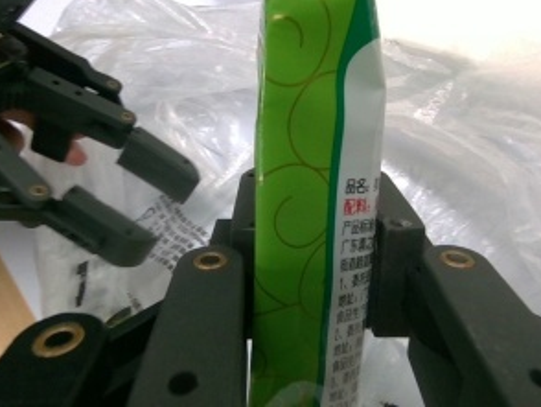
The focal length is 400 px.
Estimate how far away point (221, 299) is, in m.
0.063
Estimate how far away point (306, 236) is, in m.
0.073
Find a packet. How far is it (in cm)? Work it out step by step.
Pixel: (313, 150)
Edge pixels: (257, 183), (378, 188)
Size in pixels = sqrt((378 - 257)**2 + (188 - 183)**2) = 121 px
True size ~ 2.3 cm
Distance = focal length * true size / size in pixels = 400 * 2.3 / 121 = 7.6 cm
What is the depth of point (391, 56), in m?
0.232
